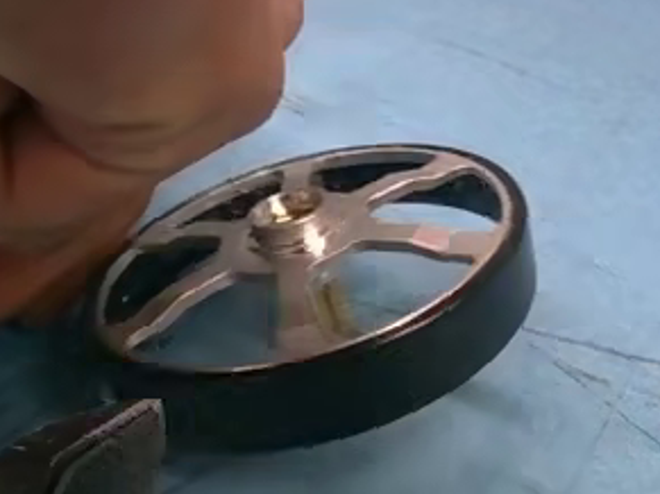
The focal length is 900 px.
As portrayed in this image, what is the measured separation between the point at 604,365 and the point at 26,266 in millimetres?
118

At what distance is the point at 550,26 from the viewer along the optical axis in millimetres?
334

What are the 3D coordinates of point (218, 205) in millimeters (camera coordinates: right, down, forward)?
(-24, -9, 195)

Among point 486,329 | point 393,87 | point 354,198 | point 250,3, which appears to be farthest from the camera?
point 393,87

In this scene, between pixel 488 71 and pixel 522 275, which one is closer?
pixel 522 275

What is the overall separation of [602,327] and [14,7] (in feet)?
0.46

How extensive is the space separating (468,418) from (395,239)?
3.8 centimetres

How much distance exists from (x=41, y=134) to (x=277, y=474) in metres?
0.07

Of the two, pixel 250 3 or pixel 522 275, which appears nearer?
pixel 250 3

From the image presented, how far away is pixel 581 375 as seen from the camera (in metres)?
0.18

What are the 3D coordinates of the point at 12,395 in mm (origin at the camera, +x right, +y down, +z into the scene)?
(-62, 29, 176)

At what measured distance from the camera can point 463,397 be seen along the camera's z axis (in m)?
0.18

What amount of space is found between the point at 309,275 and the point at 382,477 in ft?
0.13

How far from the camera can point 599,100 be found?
28.7 centimetres

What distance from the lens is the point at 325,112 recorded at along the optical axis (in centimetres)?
27.5

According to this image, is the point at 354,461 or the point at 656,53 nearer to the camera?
the point at 354,461

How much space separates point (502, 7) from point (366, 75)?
0.08 meters

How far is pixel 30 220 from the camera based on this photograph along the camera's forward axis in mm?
147

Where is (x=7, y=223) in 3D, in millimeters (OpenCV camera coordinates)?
(-51, -4, 146)

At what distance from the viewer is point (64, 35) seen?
0.366 ft

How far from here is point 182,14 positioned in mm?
117

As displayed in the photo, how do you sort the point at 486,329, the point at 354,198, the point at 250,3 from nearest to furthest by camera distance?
the point at 250,3 < the point at 486,329 < the point at 354,198

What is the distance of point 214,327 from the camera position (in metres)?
0.19
